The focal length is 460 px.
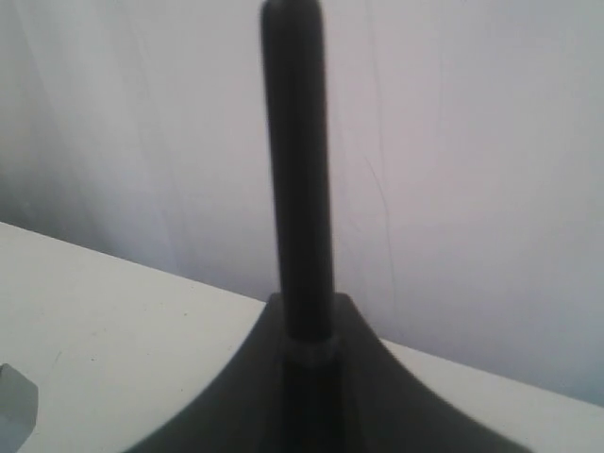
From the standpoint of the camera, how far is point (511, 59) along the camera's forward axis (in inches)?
13.37

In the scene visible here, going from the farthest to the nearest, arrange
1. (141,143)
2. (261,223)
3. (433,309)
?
(141,143) > (261,223) > (433,309)

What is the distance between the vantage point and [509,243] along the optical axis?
1.321 feet

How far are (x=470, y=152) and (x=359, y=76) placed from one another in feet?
0.381

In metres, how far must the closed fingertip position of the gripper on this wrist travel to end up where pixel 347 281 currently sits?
0.419

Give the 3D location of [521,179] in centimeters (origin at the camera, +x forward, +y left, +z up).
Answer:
(37.3, -17.6, 2.1)

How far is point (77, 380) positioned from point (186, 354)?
3.68 inches

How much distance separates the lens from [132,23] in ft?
1.792

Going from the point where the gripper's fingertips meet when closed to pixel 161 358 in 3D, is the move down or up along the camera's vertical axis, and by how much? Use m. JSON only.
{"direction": "down", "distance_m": 0.104}

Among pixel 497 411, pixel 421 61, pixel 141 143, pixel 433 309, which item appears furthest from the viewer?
pixel 141 143

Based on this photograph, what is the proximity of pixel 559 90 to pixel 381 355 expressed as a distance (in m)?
0.315

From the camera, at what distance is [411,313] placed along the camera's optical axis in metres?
0.500

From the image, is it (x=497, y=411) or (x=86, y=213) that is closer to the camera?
(x=497, y=411)

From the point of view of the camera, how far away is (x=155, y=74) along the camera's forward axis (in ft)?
1.847

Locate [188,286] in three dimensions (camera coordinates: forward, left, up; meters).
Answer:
(0.521, 0.126, -0.090)

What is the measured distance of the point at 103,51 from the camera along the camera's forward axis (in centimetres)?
59.9

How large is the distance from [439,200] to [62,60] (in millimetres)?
554

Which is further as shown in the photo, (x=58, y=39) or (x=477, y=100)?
(x=58, y=39)

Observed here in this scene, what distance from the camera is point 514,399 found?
34.1 centimetres

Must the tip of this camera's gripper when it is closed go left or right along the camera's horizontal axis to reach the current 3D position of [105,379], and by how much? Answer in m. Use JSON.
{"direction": "left", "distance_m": 0.171}

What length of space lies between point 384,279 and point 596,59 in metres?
0.279

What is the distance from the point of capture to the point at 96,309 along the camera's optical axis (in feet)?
1.647

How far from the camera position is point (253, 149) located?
0.525m

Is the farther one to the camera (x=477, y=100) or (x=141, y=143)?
(x=141, y=143)

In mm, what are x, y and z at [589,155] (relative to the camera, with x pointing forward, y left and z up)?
(338, -208, 37)

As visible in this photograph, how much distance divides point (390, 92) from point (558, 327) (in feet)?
0.832

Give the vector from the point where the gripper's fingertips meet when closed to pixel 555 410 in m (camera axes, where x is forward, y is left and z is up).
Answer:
(0.210, -0.178, -0.110)
